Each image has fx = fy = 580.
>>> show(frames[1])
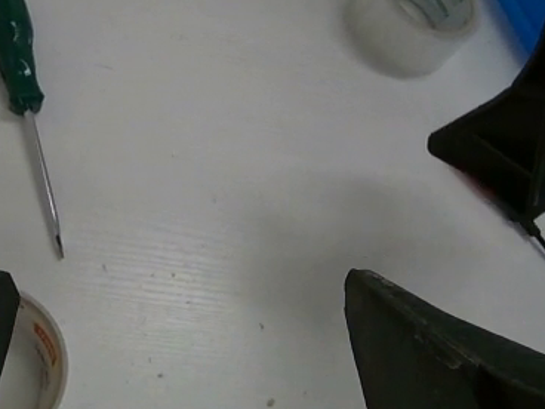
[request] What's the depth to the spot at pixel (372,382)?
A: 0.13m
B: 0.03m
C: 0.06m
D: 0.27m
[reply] A: 0.13m
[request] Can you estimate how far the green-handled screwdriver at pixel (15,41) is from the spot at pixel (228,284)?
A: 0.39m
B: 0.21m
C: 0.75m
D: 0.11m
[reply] B: 0.21m
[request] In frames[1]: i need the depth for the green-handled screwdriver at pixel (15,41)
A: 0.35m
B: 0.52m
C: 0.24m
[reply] A: 0.35m
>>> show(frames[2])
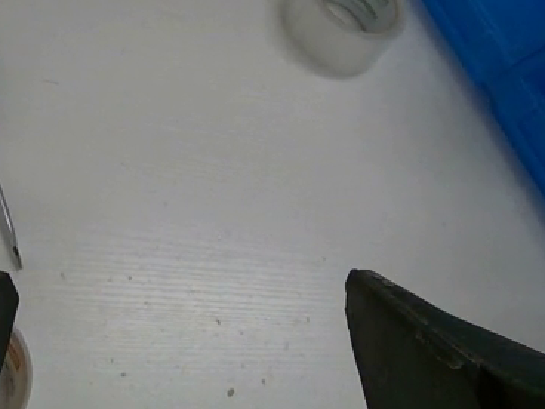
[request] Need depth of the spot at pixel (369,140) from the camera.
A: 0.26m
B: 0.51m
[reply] B: 0.51m
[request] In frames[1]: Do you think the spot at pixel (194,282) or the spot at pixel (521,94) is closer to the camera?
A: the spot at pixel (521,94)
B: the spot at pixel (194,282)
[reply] A: the spot at pixel (521,94)
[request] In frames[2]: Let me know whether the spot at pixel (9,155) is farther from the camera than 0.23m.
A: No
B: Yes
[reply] B: Yes
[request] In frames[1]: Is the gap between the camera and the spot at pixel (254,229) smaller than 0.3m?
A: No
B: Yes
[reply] A: No
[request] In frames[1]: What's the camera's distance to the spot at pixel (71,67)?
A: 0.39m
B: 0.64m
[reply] A: 0.39m
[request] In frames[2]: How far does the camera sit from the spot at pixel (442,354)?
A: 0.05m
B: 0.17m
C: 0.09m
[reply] C: 0.09m
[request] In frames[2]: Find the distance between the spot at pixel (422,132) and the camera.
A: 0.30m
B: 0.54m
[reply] B: 0.54m
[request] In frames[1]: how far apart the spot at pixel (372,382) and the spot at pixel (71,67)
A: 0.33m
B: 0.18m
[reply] A: 0.33m
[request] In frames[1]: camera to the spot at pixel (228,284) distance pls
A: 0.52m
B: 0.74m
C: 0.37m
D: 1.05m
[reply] C: 0.37m
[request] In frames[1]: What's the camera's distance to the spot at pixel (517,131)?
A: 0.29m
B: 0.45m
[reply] A: 0.29m
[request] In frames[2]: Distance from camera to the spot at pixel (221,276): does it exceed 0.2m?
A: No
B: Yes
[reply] B: Yes
